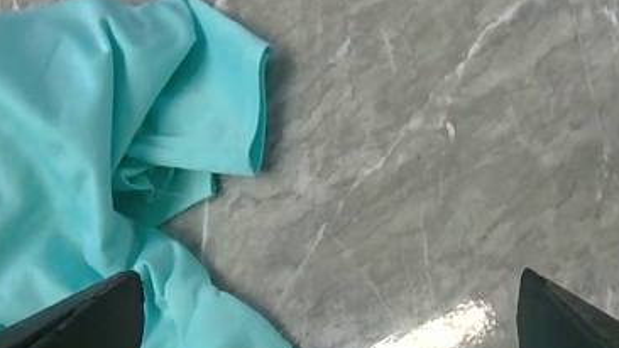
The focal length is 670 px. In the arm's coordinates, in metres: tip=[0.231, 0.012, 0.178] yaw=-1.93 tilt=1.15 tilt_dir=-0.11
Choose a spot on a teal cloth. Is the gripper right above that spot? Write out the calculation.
Teal cloth: pixel (38, 135)
Spot straight below the gripper: (530, 319)
Gap right in the picture ≈ -0.253 m
Gap up in the picture ≈ 0.104 m
Picture right, in the arm's axes = (cos(yaw), sin(yaw)) = (cos(-1.93), sin(-1.93)) = (-0.352, -0.936)
Picture up, in the arm's axes = (-sin(yaw), cos(yaw)) = (0.936, -0.352)
Move = gap right · picture right + gap up · picture up = -0.253 · (-0.352, -0.936) + 0.104 · (0.936, -0.352) = (0.186, 0.200) m
New position = tip + move = (0.231, 0.012) + (0.186, 0.200) = (0.417, 0.212) m
Length of the move = √(0.186² + 0.200²) = 0.273 m
Lined up (within 0.02 m)? 0.273 ≥ 0.02, so no
